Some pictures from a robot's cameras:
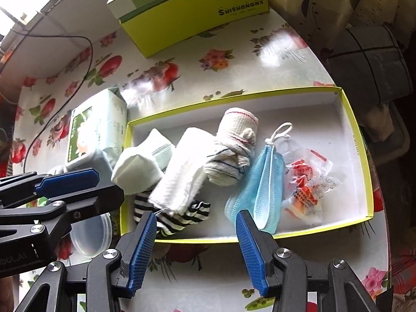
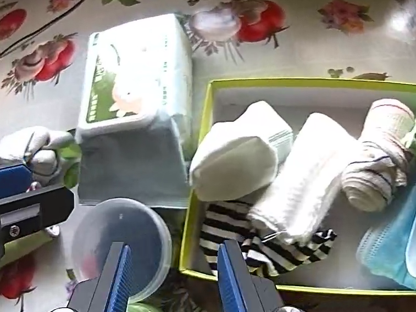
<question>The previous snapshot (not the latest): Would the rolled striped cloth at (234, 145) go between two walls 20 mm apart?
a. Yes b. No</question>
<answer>b</answer>
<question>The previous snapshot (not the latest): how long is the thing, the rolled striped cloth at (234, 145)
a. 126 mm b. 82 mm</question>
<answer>b</answer>
